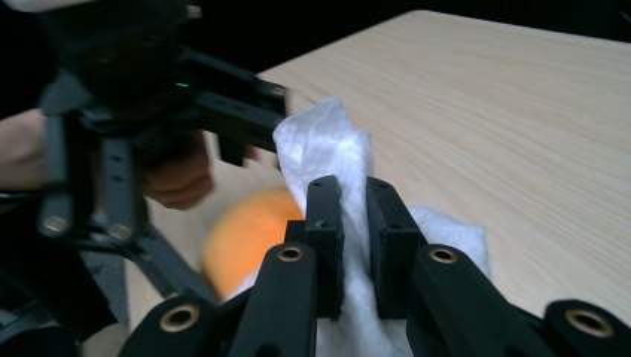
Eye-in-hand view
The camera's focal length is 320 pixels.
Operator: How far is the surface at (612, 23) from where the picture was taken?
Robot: roughly 1265 millimeters
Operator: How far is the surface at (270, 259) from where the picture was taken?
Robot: roughly 66 millimeters
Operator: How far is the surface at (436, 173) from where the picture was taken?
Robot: roughly 292 millimeters
